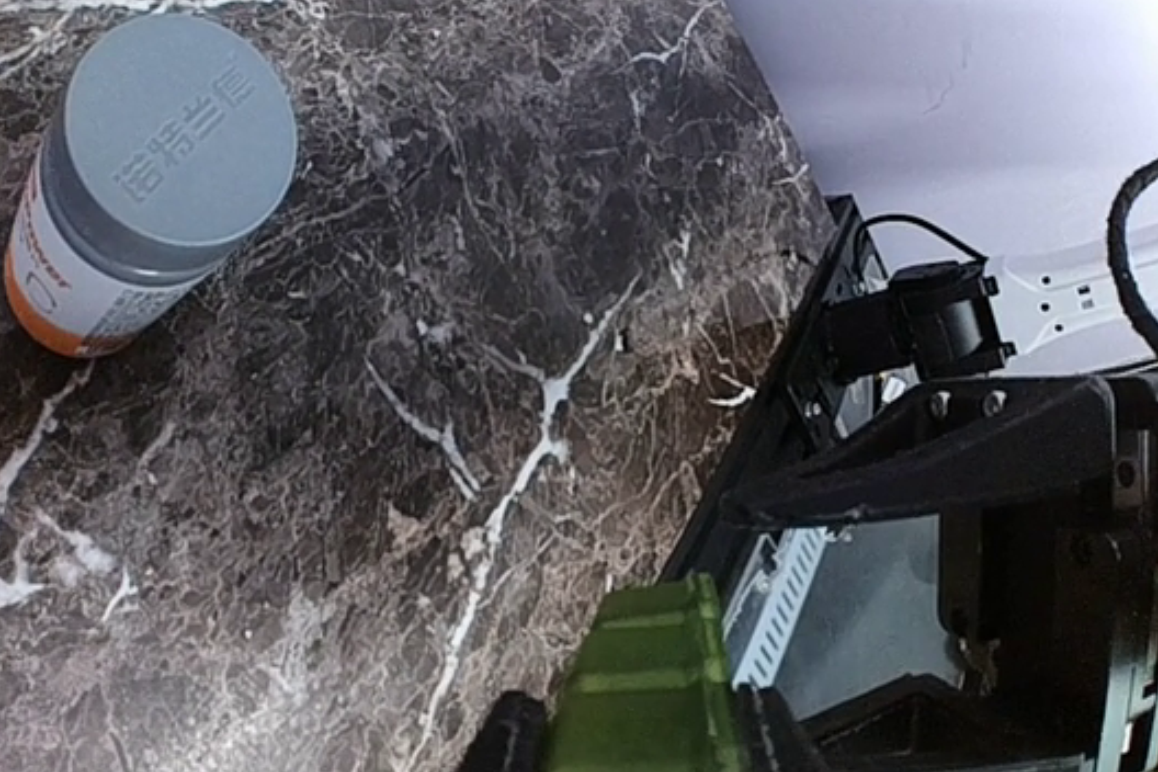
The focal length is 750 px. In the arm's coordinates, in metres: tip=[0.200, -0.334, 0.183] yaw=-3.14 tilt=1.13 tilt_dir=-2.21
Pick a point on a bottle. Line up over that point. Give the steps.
Bottle: at (167, 156)
Spot straight below the gripper: (642, 721)
Offset right in the image ≈ -0.060 m
Offset up in the image ≈ 0.090 m
Image right, in the arm's axes = (cos(yaw), sin(yaw)) = (cos(-3.14), sin(-3.14)) = (-1.000, -0.002)
Image up, in the arm's axes = (-sin(yaw), cos(yaw)) = (0.002, -1.000)
Move = offset right · image right + offset up · image up = -0.060 · (-1.000, -0.002) + 0.090 · (0.002, -1.000) = (0.060, -0.090) m
Target = tip + move = (0.200, -0.334) + (0.060, -0.090) = (0.260, -0.424) m
Length of the move = √(0.060² + (-0.090)²) = 0.108 m
Lined up before the move (within 0.02 m)? 0.108 ≥ 0.02, so no
